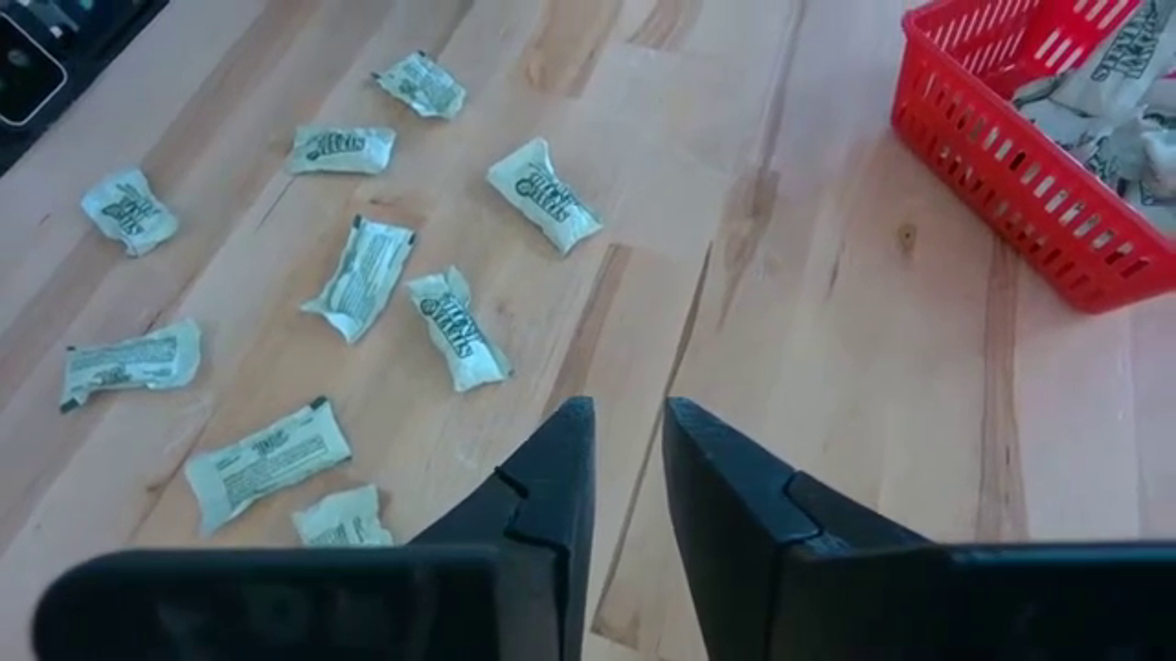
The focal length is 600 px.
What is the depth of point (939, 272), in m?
0.26
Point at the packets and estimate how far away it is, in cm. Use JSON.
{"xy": [456, 327], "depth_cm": 24.5}
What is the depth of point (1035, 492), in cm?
21.8
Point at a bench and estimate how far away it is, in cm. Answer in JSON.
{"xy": [846, 423], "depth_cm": 23.2}
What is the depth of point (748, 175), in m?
0.29
